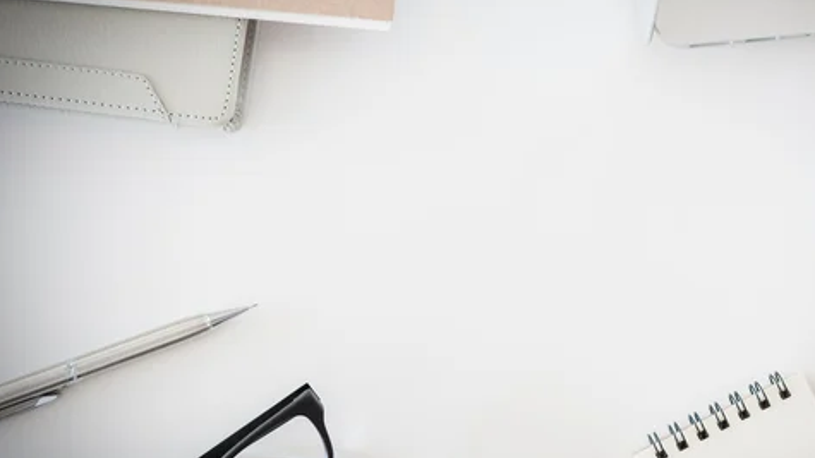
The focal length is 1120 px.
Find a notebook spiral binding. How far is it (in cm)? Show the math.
Position in the image: (719, 415)
Edges: (652, 448), (784, 383)
Size in the image = √((784 - 652)² + (448 - 383)²) = 147 px
Real size ≈ 5.7 cm
Distance from the camera = focal length × real size / size in the image = 1120 × 5.7 / 147 = 43.4 cm
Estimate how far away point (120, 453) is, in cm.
43.4
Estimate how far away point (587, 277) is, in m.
0.444
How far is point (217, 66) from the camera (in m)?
0.438
